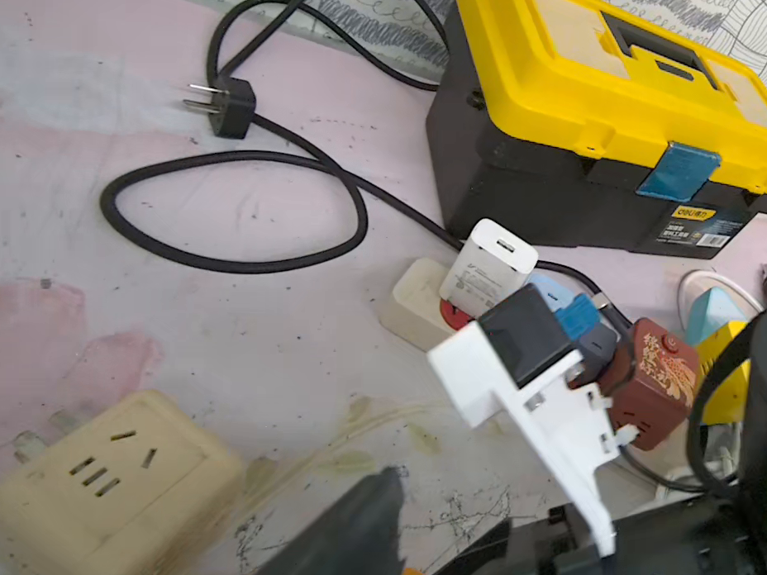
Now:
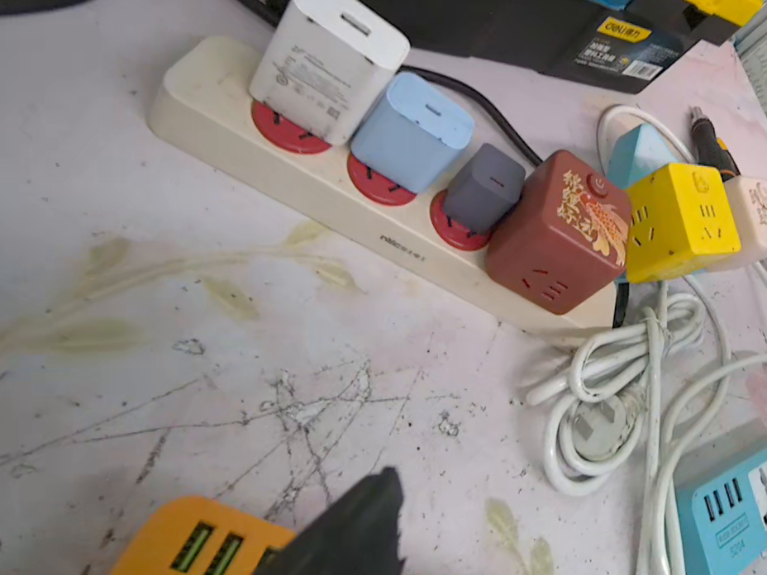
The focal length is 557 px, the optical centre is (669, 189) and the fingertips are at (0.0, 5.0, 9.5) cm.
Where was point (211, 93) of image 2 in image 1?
[417, 297]
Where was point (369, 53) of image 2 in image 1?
[513, 264]
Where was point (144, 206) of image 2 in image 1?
[377, 375]
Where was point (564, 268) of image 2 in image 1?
[647, 410]
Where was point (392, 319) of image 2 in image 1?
[524, 455]
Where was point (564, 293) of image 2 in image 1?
[647, 432]
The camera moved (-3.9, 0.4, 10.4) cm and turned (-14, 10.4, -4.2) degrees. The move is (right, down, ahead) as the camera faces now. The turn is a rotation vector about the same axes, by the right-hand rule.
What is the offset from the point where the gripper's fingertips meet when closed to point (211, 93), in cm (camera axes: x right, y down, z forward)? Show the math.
In image 1: (417, 297)
Lens distortion: small
With the camera's turn undone = (417, 297) rotated by (14, -10.4, 4.2) degrees = (284, 139)
Shift in x = 284 - 211 = 73 px
Pixels from centre = 284 - 669 = -385 px
Depth = (focal length * move right - pixels from centre * move ahead) / shift = (557 * (-3.9) - (-385) * 10.4) / 73 = (-2172.3 - (-4004)) / 73 = 1831.7 / 73 = 25.1 cm
Right of the camera: about -20.6 cm
Down from the camera: about -4.1 cm
From the fingertips = (right, down, depth) - fingertips = (-20.6, -4.1, 25.1) - (0.0, 5.0, 9.5) = (-20.6, -9.1, 15.6) cm
Between the fingers? no
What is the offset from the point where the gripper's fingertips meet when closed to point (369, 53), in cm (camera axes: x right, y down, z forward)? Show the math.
In image 1: (513, 264)
Lens distortion: small, but non-square pixels can throw off triangulation
Estimated depth: about 24.2 cm
Right of the camera: about -13.0 cm
Down from the camera: about -5.6 cm
From the fingertips = (right, down, depth) - fingertips = (-13.0, -5.6, 24.2) - (0.0, 5.0, 9.5) = (-13.0, -10.6, 14.7) cm
Between the fingers? no
